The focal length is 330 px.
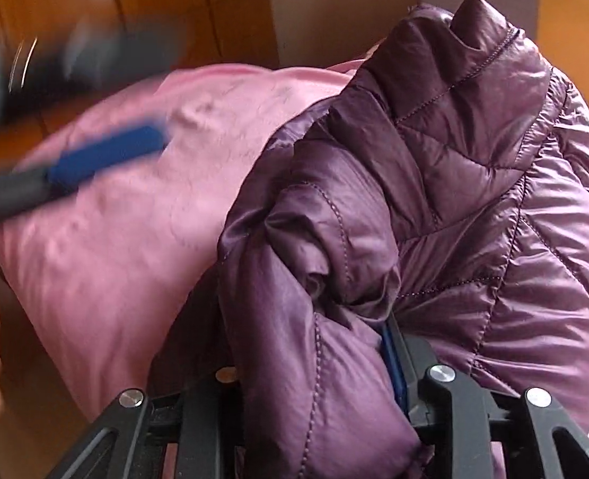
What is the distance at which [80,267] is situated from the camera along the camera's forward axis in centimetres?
37.2

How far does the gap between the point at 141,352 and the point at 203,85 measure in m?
0.641

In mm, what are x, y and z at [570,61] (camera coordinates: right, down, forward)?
(816, -544, 598)

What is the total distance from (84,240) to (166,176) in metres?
0.163

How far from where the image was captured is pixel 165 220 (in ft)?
1.318

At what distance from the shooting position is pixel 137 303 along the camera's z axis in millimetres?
319

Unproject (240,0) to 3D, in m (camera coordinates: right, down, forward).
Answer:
(-0.297, -1.155, 1.260)

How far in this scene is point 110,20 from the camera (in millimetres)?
826

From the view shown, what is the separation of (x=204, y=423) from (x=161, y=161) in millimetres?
519

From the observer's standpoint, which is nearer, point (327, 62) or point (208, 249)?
point (208, 249)

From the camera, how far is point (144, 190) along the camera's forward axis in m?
0.463

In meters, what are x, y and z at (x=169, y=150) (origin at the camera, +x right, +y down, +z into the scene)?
(-0.224, -0.155, 0.533)

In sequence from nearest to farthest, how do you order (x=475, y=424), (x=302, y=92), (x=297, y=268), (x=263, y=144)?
(x=475, y=424) < (x=297, y=268) < (x=263, y=144) < (x=302, y=92)

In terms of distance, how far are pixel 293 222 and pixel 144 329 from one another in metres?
0.270

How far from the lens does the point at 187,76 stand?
734 millimetres

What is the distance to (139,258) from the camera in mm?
364

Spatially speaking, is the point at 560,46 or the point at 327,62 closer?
the point at 560,46

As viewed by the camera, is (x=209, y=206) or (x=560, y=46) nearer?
(x=209, y=206)

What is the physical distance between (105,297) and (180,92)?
0.555 meters

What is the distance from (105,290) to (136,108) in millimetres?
534

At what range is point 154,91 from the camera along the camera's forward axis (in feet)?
2.358

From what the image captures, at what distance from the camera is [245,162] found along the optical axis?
1.497ft

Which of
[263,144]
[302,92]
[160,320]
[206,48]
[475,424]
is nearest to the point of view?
[475,424]
